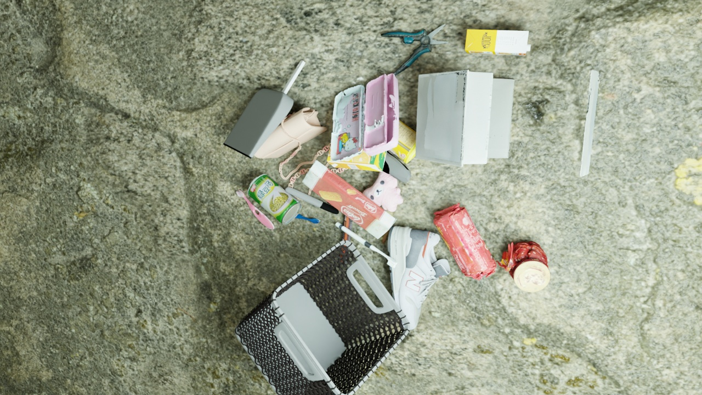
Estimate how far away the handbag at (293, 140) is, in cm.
114.3
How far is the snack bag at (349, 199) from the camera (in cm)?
113.1
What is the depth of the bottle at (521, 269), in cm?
103.5
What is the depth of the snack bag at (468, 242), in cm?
108.0
